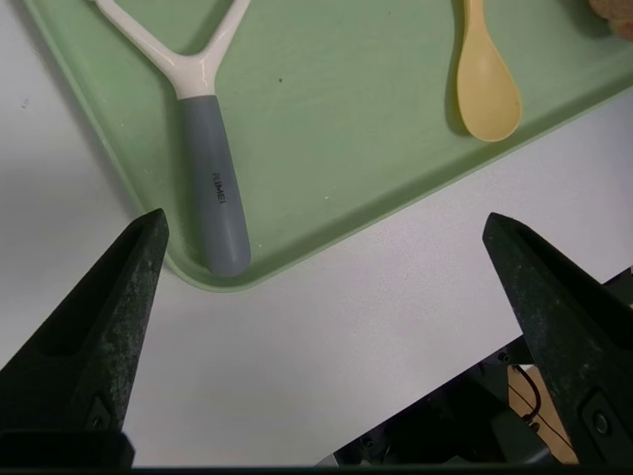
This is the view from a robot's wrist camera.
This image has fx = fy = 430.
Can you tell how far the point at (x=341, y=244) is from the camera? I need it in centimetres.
Around 24 centimetres

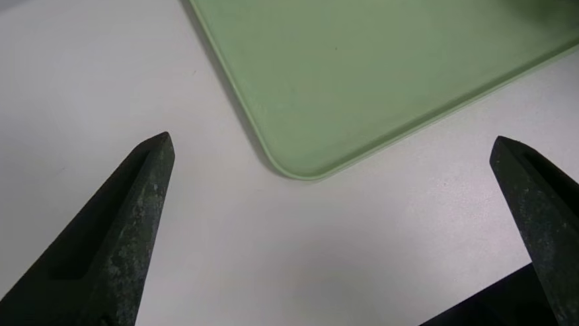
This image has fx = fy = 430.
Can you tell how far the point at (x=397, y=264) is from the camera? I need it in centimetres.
Around 34 centimetres

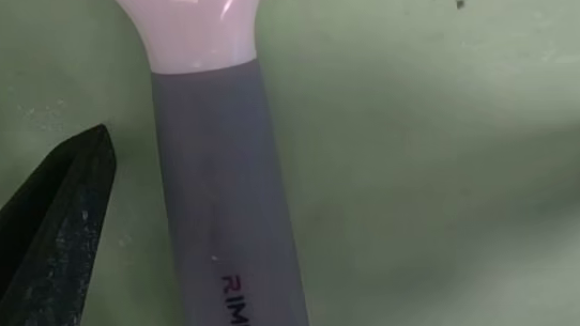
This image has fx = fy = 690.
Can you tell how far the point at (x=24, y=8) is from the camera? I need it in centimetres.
Around 12 centimetres

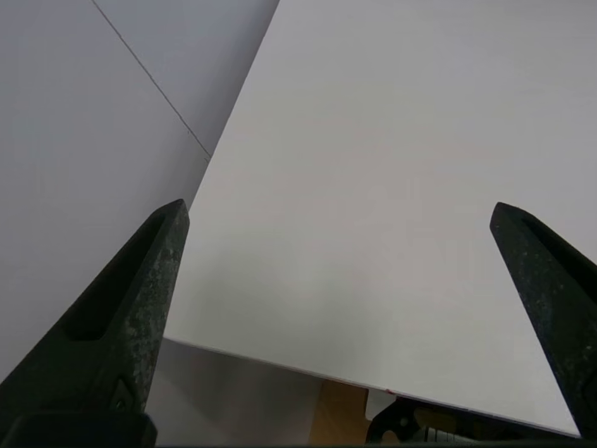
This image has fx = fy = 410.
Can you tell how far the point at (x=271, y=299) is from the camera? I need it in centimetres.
Around 31 centimetres

